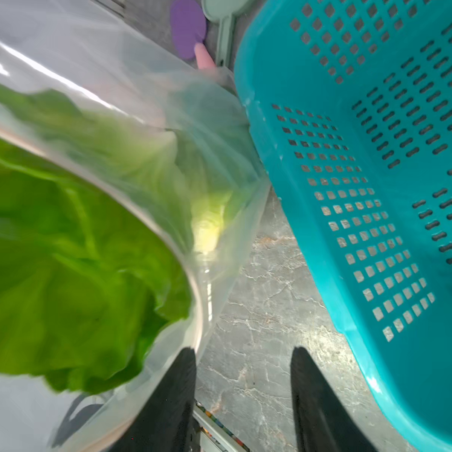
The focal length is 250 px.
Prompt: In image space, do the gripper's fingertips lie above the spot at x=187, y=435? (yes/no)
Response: Yes

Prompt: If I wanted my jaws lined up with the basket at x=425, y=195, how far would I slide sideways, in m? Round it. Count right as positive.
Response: +0.14

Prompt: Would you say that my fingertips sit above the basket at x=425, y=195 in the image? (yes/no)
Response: No

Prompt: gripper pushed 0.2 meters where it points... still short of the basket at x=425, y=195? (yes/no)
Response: No

